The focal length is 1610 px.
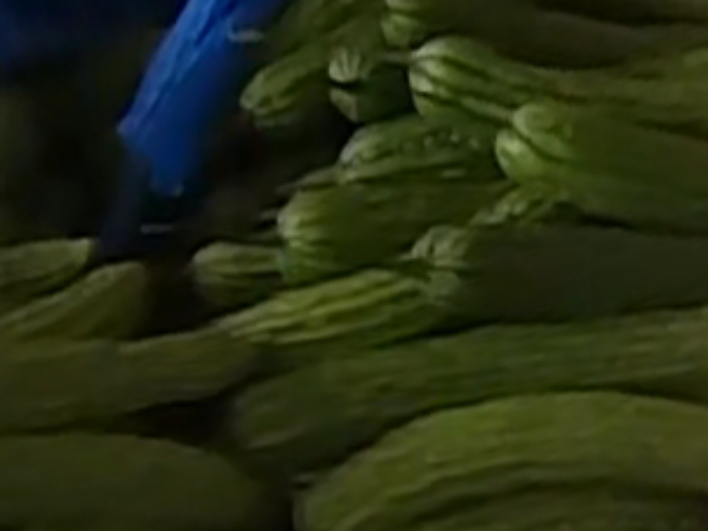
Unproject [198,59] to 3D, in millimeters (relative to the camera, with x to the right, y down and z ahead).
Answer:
(-79, -105, 836)

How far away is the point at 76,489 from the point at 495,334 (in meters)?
0.193

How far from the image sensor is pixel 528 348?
2.355 ft

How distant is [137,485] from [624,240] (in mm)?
237

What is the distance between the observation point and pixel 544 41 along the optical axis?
0.807 m

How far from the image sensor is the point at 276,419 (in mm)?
713

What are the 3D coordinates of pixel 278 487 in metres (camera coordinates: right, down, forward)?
(-0.033, 0.099, 0.725)

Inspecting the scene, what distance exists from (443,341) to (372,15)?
0.582 ft

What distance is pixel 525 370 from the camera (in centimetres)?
71.4

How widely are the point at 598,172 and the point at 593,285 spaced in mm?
53

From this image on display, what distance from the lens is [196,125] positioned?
820mm

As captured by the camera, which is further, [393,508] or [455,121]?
[455,121]

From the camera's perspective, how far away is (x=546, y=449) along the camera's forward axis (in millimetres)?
698

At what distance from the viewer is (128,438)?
26.81 inches

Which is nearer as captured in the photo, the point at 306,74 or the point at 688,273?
the point at 688,273

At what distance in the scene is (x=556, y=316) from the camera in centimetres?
71.1

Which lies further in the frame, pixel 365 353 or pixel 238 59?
pixel 238 59

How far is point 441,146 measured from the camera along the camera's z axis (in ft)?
2.573

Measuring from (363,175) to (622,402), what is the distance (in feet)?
0.578

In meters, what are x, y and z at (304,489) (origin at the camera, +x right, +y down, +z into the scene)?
(-0.022, 0.101, 0.729)

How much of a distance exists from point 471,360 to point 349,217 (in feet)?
0.300
